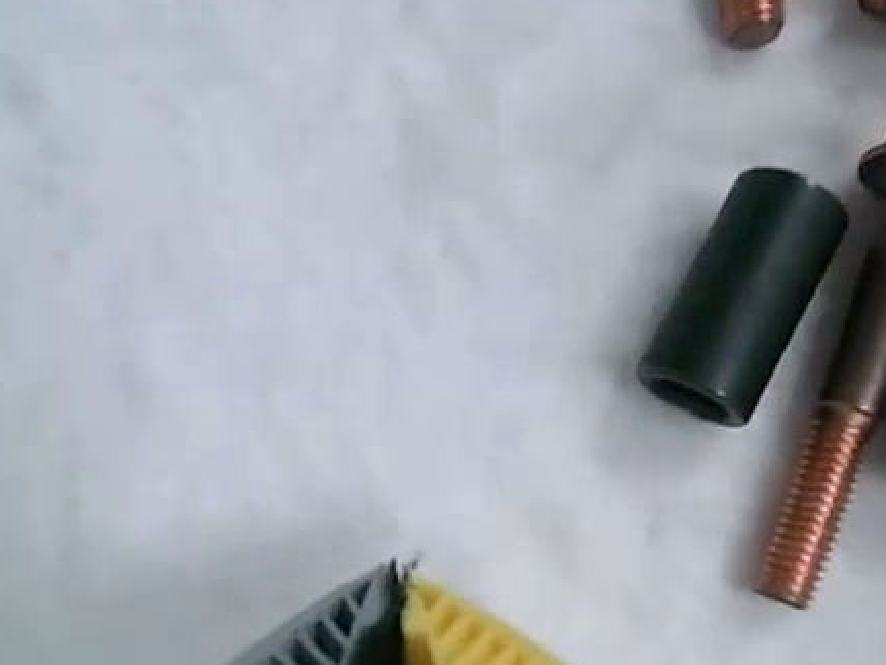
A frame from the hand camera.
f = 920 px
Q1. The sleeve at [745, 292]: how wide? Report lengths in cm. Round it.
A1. The sleeve at [745, 292]: about 2 cm.

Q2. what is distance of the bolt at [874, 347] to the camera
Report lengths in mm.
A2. That's 135 mm.

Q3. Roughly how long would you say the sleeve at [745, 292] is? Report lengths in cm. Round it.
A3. About 4 cm, I think.

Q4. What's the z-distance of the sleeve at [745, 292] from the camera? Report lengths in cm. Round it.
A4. The sleeve at [745, 292] sits about 13 cm away.

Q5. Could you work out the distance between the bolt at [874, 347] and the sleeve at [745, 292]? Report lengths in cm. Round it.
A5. Somewhere around 2 cm.

